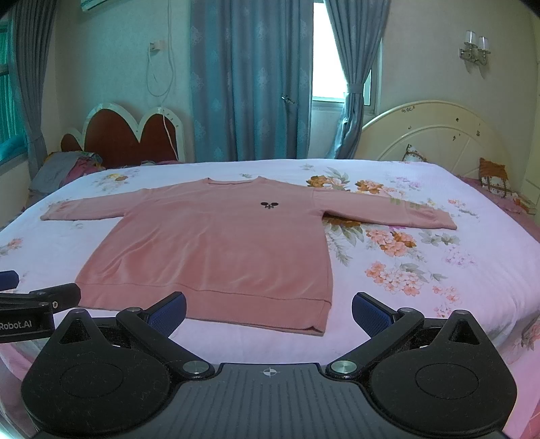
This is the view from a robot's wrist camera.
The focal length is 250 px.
Is distance camera to the surface at x=288, y=146 smaller than 1000 mm? Reply YES or NO.
=> NO
Report the depth value at the surface at x=360, y=209. [mm] Roughly is fine.
=> It's about 612 mm away.
Is the gap between the camera and the surface at x=102, y=183 smaller than 1200 mm? Reply YES or NO.
=> YES
Is the surface at x=127, y=157 less than 3900 mm out from the lens? Reply YES or NO.
=> YES
Need depth of the surface at x=339, y=105 from the camera. [mm] Roughly is fine.
=> Maybe 1554 mm.
Tell me the distance from the viewpoint to the surface at x=409, y=382. [mm] Roughly is fine.
=> Estimated at 47 mm.
What's the camera's distance to the surface at x=391, y=231 (mm)? Roughly is fine.
=> Roughly 528 mm from the viewpoint.
